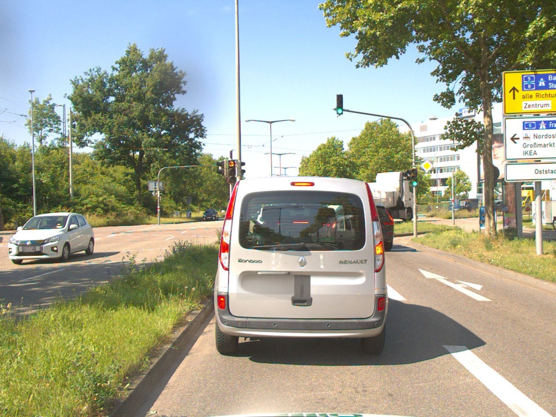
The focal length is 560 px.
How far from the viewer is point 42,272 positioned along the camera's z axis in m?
14.7

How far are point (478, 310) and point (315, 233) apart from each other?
389 cm

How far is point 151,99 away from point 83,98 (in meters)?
8.44

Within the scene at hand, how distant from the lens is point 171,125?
7417 cm

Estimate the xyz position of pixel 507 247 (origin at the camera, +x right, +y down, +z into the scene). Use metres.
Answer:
(7.18, 1.16, 17.42)

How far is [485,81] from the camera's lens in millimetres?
18930

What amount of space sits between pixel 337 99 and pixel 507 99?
9303 mm

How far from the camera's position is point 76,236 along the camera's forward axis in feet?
61.3

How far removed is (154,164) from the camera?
6799 cm

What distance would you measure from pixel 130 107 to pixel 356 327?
6785cm

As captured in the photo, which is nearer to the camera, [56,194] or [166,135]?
[56,194]

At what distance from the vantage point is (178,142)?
242ft

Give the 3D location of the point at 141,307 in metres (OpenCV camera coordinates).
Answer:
(-1.68, 1.16, 6.98)

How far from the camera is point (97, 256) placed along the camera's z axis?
63.1 ft

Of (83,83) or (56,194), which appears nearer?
(56,194)

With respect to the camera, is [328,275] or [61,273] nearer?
[328,275]

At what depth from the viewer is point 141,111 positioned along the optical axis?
225 ft

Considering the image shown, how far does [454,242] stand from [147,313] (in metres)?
13.9

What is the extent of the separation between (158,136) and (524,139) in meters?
60.3

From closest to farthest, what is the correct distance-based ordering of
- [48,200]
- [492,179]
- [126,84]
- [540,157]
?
[540,157] → [492,179] → [48,200] → [126,84]

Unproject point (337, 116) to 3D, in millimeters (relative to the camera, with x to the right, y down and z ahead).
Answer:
(2550, -3756, 23882)

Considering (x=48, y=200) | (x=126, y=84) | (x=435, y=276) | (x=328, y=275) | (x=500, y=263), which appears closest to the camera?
(x=328, y=275)

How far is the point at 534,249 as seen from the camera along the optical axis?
16.1 metres
